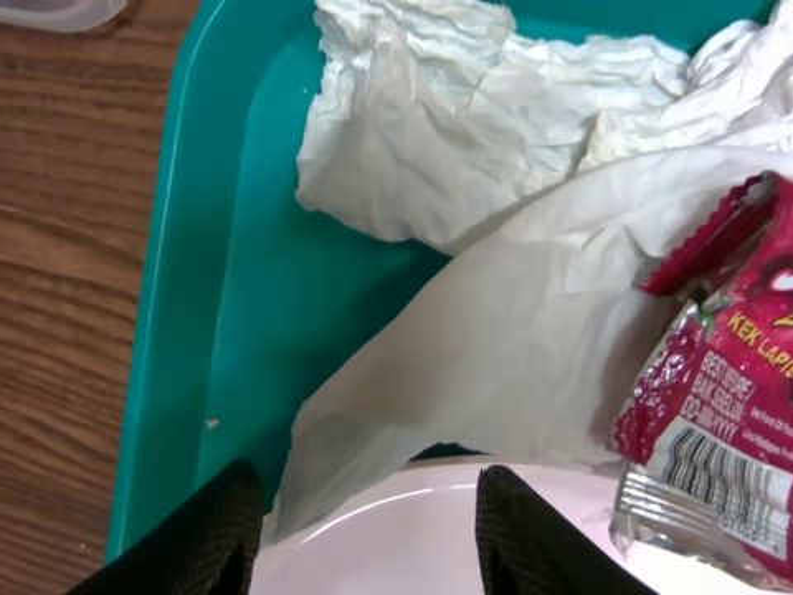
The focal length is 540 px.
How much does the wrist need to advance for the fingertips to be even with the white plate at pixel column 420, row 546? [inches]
0.8

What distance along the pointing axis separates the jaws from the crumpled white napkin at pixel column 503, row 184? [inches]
1.7

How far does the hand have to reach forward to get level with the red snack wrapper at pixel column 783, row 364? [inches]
0.7

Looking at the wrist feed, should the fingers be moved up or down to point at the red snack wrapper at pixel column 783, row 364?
up

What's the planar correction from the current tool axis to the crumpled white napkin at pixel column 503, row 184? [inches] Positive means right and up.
1.1, 1.7

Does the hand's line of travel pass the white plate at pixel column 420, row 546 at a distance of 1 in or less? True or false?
false

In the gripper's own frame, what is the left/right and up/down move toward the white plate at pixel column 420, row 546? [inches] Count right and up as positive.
0.5, -1.6

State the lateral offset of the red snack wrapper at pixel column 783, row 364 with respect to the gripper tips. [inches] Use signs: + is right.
3.2

